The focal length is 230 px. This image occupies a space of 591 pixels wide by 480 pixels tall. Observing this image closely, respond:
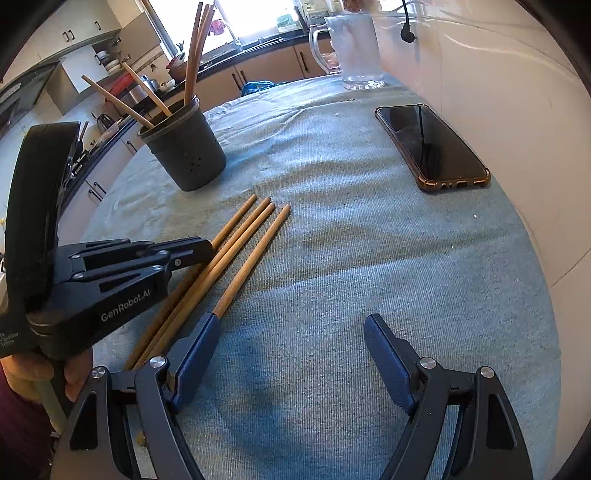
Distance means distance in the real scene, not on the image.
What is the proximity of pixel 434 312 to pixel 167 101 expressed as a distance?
172.1cm

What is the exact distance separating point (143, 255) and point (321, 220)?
0.138 meters

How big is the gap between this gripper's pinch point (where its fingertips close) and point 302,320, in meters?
0.008

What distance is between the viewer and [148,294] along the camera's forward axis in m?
0.102

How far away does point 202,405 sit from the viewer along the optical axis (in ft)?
0.387

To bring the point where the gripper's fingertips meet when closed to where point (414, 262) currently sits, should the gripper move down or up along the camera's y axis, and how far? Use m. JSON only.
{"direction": "up", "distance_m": 0.031}

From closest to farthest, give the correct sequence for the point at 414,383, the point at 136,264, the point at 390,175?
the point at 414,383 → the point at 136,264 → the point at 390,175

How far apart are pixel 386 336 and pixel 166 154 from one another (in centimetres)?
26.0

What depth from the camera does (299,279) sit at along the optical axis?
0.493 feet

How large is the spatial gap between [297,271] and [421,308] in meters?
0.085

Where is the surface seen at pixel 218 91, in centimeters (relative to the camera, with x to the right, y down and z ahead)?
(-45.8, -102.1, 109.3)

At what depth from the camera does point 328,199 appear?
0.181 meters

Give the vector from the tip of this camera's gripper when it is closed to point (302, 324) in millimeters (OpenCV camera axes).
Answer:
(6, 6, 4)

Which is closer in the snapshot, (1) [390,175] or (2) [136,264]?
(2) [136,264]

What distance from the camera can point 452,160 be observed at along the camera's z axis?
0.512 feet

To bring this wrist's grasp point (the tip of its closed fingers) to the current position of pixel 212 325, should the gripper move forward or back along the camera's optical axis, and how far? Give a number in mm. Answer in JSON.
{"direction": "back", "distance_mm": 24}

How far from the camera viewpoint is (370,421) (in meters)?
0.091

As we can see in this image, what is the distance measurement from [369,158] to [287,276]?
5.49 inches

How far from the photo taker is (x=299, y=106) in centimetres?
30.4

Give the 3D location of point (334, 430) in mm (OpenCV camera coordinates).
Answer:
(23, 95, 94)

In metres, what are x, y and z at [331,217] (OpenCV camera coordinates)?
(0.031, -0.028, 0.171)

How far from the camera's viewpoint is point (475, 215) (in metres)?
0.132

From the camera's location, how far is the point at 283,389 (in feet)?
0.374

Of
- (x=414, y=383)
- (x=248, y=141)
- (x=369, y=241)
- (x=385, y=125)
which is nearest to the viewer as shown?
(x=414, y=383)

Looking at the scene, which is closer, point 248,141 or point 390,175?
point 390,175

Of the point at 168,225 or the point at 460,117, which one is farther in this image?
the point at 460,117

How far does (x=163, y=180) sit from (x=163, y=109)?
0.406ft
